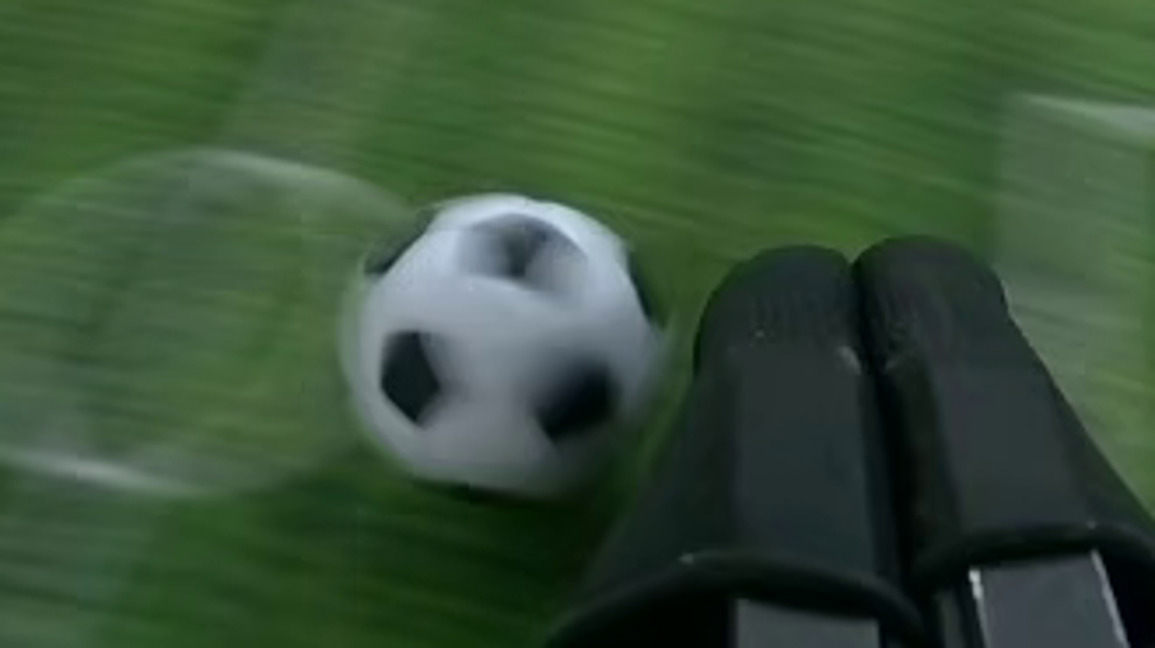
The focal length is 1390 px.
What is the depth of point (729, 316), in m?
0.085
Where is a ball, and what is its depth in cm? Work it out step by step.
Position in the image: (502, 348)
Edge pixels: (345, 318), (663, 371)
Size in the image = √((663 - 345)² + (371 - 318)²) = 322 px
True size ≈ 2.5 cm
Distance from the camera = focal length · true size / size in the image = 1390 · 2.5 / 322 = 10.8 cm
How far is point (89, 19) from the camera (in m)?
0.150
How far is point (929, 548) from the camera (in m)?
0.067
